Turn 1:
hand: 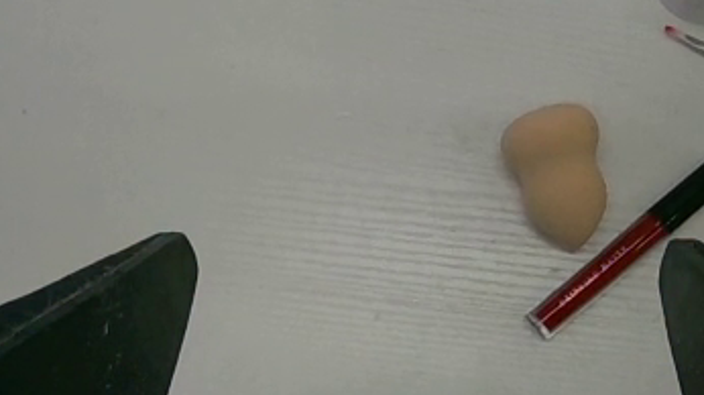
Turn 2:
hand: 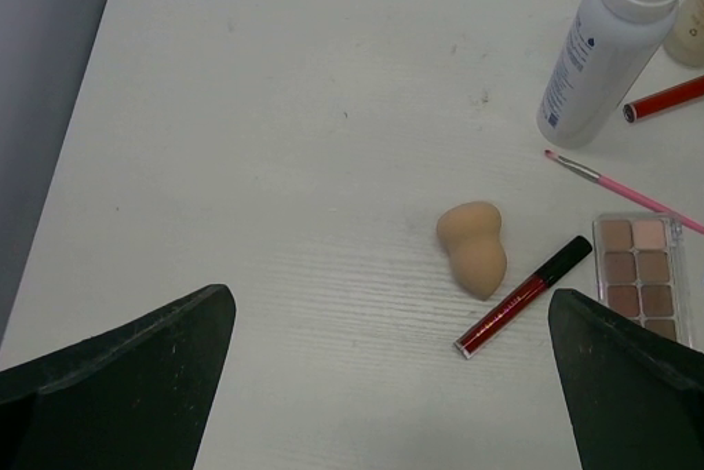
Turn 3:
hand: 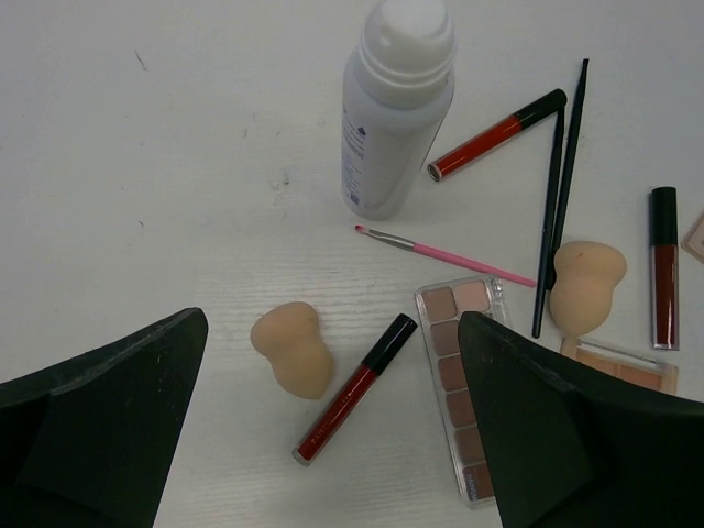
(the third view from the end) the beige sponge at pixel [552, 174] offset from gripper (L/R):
4.2 cm right
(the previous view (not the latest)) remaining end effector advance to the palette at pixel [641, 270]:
11.3 cm
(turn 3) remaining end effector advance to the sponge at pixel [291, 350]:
3.2 cm
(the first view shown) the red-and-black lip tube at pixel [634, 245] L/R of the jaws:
Right
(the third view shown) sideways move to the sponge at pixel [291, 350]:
2.5 cm left
